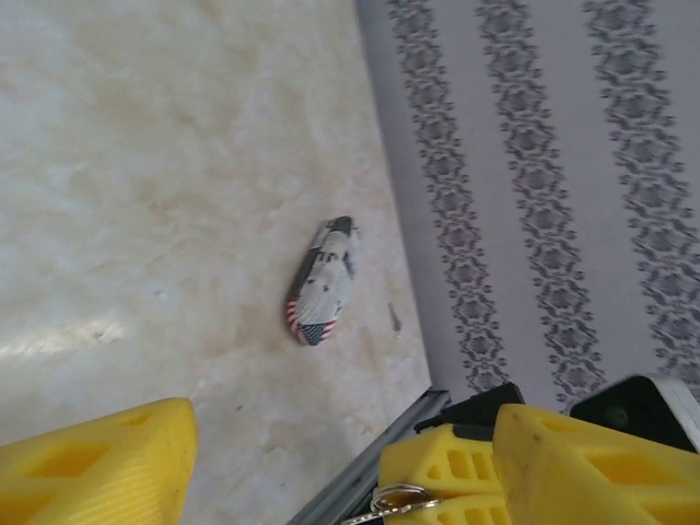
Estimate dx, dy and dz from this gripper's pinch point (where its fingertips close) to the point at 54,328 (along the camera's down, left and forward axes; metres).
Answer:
(0.002, 0.169, 0.155)

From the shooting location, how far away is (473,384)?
71.2 cm

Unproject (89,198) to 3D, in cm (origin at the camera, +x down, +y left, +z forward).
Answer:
(-4.4, 16.6, 27.9)

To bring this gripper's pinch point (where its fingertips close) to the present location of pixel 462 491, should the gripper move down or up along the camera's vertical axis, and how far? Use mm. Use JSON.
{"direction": "down", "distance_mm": 47}

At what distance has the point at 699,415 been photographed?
15.9cm

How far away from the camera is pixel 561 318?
633 millimetres

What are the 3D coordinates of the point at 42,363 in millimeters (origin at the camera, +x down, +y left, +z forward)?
(55, 170, 241)

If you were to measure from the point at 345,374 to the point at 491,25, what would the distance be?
0.55 meters

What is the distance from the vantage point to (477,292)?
693 millimetres

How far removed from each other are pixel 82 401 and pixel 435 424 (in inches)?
8.20

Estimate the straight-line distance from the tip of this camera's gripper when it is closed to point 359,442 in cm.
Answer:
42.8

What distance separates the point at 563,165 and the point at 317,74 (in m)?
0.37

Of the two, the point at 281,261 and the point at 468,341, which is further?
the point at 468,341

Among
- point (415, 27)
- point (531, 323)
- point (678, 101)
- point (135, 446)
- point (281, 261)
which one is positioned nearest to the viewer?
point (135, 446)

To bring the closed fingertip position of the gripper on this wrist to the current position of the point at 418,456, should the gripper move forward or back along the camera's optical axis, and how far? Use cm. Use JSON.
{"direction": "forward", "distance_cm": 6.6}

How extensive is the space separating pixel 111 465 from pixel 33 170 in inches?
10.13

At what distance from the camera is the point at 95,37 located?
0.30m

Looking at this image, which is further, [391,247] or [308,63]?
[391,247]

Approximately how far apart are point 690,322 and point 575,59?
38.3cm

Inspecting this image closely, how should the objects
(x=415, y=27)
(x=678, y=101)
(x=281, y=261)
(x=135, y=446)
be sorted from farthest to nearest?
(x=415, y=27) → (x=678, y=101) → (x=281, y=261) → (x=135, y=446)

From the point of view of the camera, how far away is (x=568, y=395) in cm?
64.0

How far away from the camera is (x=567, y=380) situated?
0.64m

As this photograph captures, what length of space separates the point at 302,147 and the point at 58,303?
31.5 cm

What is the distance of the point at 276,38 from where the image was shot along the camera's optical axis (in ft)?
1.61

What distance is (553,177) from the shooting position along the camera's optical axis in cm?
61.9

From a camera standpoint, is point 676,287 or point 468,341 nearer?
point 676,287

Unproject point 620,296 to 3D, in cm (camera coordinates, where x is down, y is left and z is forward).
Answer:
(4.3, -38.6, 59.1)
